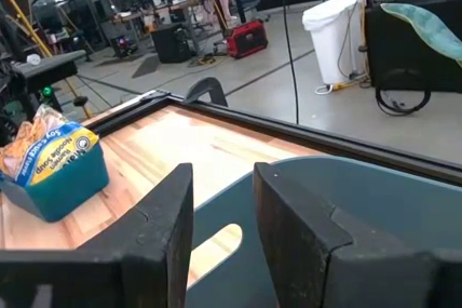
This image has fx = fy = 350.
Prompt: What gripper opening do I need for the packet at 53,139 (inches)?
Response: 4.3 inches

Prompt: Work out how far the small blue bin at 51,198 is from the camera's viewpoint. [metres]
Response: 0.478 metres

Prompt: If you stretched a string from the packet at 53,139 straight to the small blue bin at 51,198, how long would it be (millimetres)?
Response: 81 millimetres

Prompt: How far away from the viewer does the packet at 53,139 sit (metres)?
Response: 0.494 metres

